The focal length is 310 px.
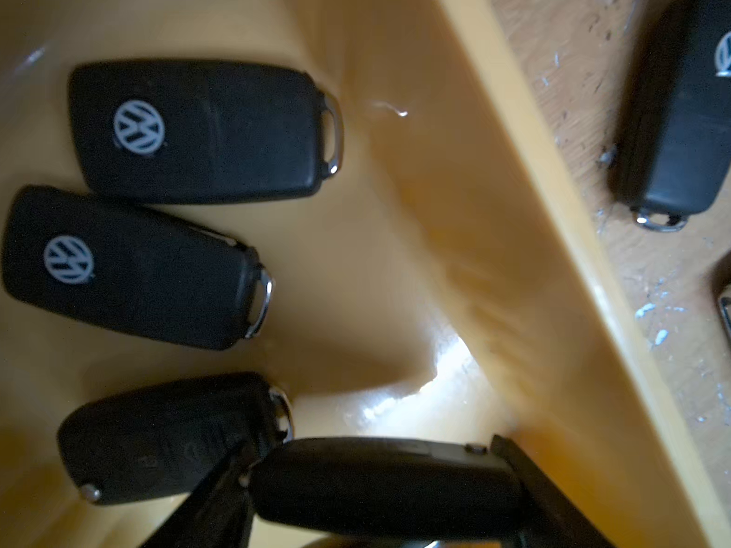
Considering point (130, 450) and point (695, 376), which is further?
point (695, 376)

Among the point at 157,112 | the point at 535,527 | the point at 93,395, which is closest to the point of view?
the point at 535,527

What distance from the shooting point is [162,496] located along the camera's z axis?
0.102m

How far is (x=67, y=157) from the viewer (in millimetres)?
92

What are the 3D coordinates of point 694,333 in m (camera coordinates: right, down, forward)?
(0.144, 0.024, 0.135)

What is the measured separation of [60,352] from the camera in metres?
0.104

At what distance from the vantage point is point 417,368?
0.117 metres

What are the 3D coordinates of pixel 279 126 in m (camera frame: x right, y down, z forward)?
(-0.023, -0.038, 0.086)

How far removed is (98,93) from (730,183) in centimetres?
21.9

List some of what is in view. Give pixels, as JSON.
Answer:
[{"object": "black car key", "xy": [383, 488]}]

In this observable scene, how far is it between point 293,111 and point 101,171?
2.14 inches

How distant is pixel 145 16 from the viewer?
89 millimetres

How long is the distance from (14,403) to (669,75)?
0.239 m

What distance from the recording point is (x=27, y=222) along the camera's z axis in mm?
85

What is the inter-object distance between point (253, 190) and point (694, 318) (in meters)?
0.184

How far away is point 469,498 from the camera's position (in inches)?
2.51

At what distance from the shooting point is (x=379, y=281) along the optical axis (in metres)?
0.111

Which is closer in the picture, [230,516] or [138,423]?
[230,516]
